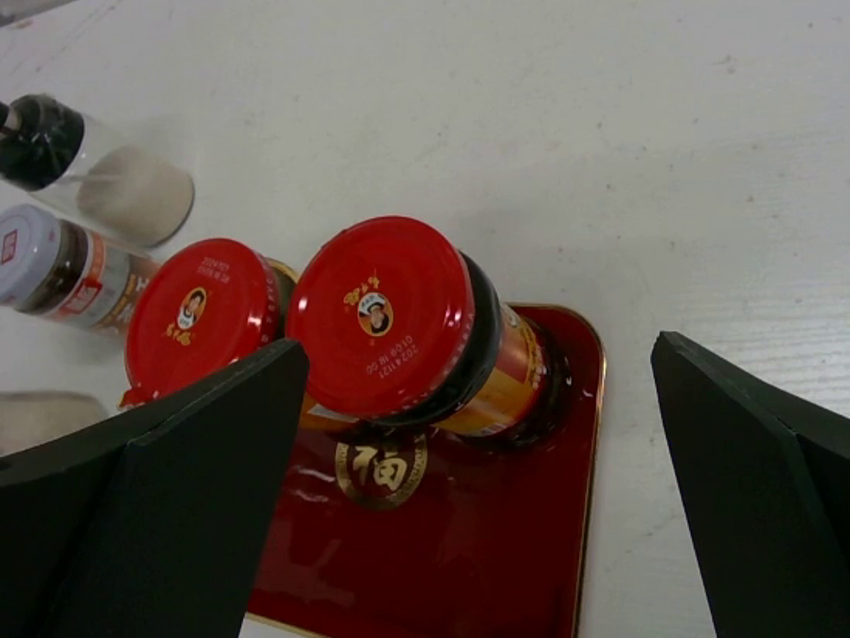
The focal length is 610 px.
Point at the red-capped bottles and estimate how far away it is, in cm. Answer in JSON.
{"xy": [202, 316], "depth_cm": 21.5}
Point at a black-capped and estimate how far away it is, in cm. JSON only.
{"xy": [37, 140], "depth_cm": 35.8}
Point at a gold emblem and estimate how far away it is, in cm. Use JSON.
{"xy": [381, 471], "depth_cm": 31.8}
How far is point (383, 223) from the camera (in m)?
0.202
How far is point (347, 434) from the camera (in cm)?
33.2
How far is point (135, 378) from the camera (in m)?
0.216
